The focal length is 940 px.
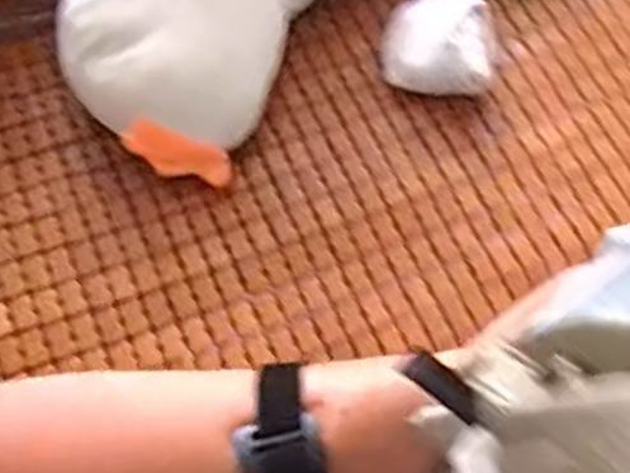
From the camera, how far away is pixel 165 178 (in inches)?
29.71

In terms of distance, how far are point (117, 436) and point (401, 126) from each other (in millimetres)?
452

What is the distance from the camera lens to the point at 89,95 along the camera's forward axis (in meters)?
0.735

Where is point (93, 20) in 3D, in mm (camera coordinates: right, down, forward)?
(-160, -158, 736)

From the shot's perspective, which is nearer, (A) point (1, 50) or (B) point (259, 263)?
(B) point (259, 263)

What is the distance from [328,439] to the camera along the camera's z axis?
394mm

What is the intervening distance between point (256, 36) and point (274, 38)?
0.017m

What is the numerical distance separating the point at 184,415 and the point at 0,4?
0.561 m

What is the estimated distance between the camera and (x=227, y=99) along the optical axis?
2.477 feet

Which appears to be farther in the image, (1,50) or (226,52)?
(1,50)

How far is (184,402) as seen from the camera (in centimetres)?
40.0

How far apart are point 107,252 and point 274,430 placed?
383mm

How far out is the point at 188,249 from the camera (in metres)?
0.733

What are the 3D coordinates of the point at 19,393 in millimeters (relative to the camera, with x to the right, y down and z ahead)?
(-116, 63, 391)

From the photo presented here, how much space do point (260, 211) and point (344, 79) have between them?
0.465 feet

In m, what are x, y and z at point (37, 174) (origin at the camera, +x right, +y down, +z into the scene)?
(-0.212, -0.047, 0.774)

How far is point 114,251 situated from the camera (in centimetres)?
73.9

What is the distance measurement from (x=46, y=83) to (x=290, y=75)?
205 millimetres

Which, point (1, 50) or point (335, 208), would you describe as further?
point (1, 50)

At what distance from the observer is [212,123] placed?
0.754m

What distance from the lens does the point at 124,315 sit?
71.4cm
